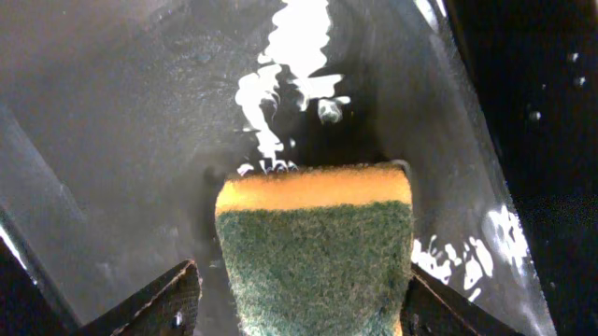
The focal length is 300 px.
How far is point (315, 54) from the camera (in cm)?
9.6
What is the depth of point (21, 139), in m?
0.11
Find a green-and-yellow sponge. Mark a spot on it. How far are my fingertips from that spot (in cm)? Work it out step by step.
Where the fingertips would meet: pixel (295, 278), depth ≈ 9.5 cm
Green-and-yellow sponge: pixel (313, 244), depth ≈ 8.2 cm
Forward = object depth − fingertip depth = 8.2 − 9.5 = -1.3 cm
Right of the fingertips ≈ 0.5 cm
Down from the fingertips ≈ -1.4 cm
Straight-line distance = √(forward² + right² + down²) = √((-1.3)² + 0.5² + (-1.4)²) = 2.0 cm
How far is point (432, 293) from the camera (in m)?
0.07
